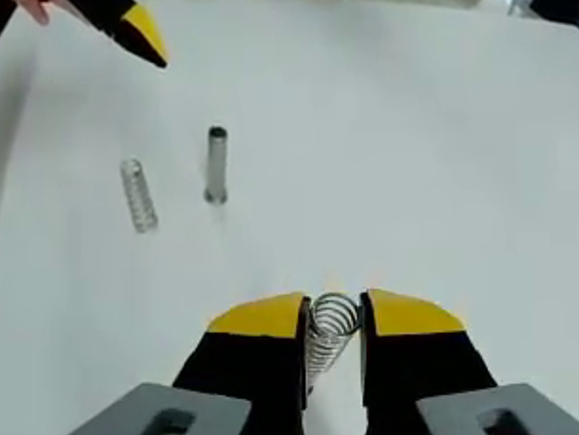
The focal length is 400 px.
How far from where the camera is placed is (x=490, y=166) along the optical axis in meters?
0.340

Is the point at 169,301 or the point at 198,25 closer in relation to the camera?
the point at 169,301

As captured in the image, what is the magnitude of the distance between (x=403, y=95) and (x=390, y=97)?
0.060ft

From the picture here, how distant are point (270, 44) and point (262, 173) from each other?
19.8cm

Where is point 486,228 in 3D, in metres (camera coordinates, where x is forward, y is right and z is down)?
(0.288, 0.152, 0.015)

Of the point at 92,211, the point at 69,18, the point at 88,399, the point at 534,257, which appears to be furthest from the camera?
the point at 69,18

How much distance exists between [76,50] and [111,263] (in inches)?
10.22

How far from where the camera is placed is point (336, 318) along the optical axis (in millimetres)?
128

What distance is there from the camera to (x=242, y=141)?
0.310 metres

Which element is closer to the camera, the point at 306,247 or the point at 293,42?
the point at 306,247

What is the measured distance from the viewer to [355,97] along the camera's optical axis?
0.372m

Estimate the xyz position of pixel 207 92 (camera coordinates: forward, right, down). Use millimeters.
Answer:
(342, -74, -109)

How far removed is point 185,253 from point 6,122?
0.663 feet

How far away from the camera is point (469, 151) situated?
347mm

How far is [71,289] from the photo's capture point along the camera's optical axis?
209 mm

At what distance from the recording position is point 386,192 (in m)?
0.299

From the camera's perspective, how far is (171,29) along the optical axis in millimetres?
404

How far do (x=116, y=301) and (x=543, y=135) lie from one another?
17.63 inches

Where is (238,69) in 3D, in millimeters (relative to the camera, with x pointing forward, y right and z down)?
(373, -52, -143)

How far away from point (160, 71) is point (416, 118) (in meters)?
0.253

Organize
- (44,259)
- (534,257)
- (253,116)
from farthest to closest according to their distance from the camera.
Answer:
(253,116)
(534,257)
(44,259)

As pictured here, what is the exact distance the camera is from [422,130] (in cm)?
35.6

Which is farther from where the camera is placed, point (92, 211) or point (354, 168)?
point (354, 168)
